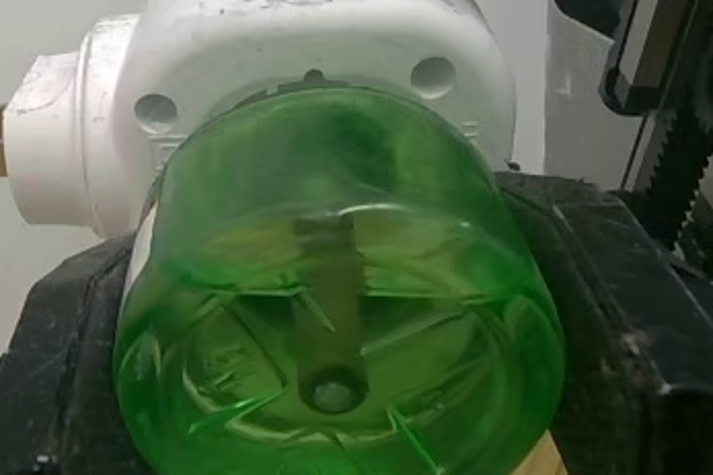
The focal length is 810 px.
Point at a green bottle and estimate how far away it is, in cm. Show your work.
Location: (342, 342)
Endpoints: (125, 415), (515, 225)
Apparent span = √((515 - 125)² + (415 - 225)²) = 434 px
True span ≈ 4.0 cm
Distance = focal length · true span / apparent span = 810 · 4.0 / 434 = 7.5 cm
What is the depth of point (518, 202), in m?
0.088
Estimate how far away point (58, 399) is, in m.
0.069
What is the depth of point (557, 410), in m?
0.079
